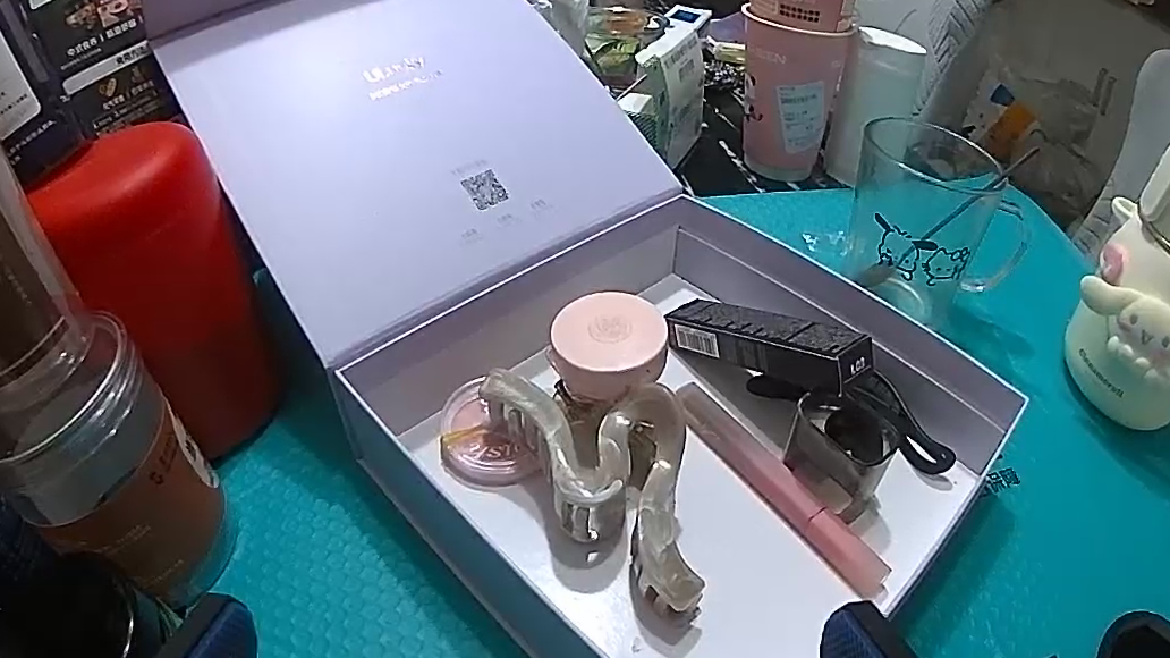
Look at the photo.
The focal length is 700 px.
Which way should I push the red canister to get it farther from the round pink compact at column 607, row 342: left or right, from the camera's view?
Left

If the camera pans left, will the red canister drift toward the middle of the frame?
Yes

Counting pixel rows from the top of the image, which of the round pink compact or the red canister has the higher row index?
The round pink compact

